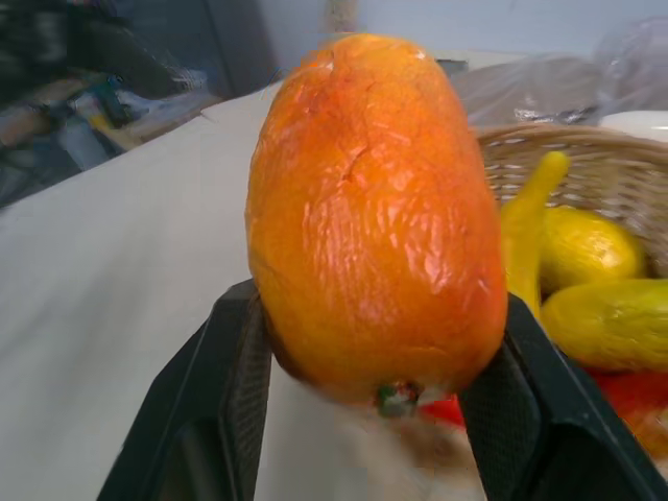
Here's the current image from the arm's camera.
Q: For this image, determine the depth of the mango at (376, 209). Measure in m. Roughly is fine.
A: 0.06
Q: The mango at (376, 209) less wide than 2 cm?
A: No
